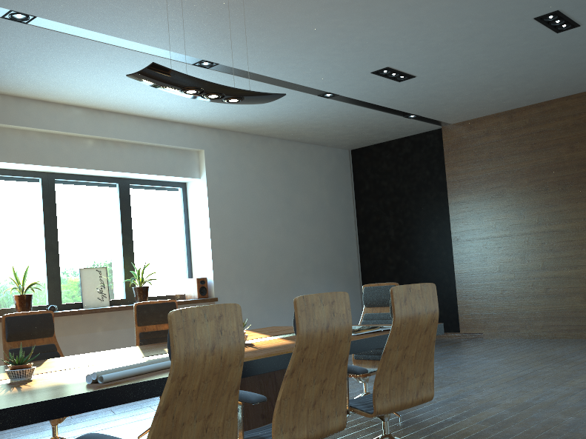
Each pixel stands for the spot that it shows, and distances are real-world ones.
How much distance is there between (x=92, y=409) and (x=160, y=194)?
7659 millimetres

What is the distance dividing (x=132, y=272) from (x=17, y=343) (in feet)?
14.9

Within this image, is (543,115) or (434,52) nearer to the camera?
(434,52)

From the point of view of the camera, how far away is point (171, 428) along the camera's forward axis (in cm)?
240

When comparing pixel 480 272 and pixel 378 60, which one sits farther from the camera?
pixel 480 272

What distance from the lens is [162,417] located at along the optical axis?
7.71ft

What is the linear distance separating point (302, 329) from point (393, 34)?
15.6 ft

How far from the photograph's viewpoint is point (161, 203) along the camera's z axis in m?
10.2

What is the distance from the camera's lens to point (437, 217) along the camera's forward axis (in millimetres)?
11649

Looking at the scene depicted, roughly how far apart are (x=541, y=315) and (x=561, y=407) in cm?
526

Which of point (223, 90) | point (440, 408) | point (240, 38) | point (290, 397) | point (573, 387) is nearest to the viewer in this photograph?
point (290, 397)

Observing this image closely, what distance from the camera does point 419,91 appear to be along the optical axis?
30.2 feet

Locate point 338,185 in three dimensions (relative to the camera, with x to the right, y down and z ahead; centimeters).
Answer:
(87, -65, 1262)

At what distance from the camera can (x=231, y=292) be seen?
1030cm

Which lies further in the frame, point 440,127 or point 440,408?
point 440,127

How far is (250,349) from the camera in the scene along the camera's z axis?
13.2 feet

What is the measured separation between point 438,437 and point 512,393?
1727 millimetres

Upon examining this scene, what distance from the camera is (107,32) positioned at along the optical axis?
640 centimetres

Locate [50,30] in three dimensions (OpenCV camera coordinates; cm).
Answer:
(-227, -176, 628)

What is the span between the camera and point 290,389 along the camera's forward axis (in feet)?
10.1

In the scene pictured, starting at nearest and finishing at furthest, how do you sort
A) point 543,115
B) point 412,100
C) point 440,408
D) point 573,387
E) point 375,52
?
1. point 440,408
2. point 573,387
3. point 375,52
4. point 412,100
5. point 543,115

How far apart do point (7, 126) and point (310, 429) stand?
646 centimetres

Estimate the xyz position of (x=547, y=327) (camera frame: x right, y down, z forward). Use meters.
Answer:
(4.00, 1.70, 10.15)
